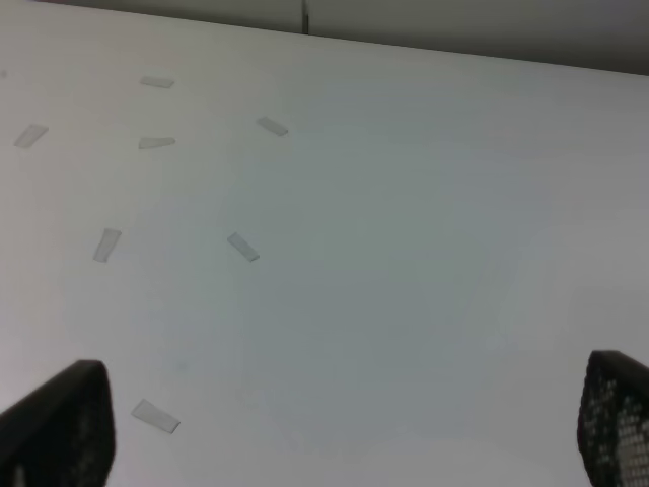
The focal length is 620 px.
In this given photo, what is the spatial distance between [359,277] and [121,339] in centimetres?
17.1

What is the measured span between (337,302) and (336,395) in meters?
0.07

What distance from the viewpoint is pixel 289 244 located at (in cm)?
47.7

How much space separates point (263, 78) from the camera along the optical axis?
0.63 meters

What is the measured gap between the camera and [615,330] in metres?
0.43

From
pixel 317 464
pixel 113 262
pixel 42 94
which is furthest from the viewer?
pixel 42 94

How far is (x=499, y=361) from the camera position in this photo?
412 millimetres

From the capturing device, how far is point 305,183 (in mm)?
526

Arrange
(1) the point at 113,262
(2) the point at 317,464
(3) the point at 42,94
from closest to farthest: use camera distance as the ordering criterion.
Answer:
(2) the point at 317,464 < (1) the point at 113,262 < (3) the point at 42,94

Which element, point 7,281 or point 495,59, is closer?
point 7,281

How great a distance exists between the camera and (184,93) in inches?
23.65

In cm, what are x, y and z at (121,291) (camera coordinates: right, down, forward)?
(-14.3, 3.3, 43.1)

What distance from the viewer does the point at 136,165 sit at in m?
0.52

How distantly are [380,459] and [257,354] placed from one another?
103mm

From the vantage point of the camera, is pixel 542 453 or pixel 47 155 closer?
pixel 542 453

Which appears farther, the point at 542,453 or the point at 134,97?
the point at 134,97

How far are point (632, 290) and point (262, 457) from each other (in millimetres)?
295

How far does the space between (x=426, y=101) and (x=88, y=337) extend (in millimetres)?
385

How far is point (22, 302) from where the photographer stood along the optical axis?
1.369 ft

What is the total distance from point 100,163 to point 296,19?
29.3cm

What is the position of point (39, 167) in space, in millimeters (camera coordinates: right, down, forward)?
(-236, -63, 512)

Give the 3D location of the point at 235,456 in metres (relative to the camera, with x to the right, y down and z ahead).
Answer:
(-0.052, 0.122, 0.357)

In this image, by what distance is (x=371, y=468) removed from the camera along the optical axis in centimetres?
35.7
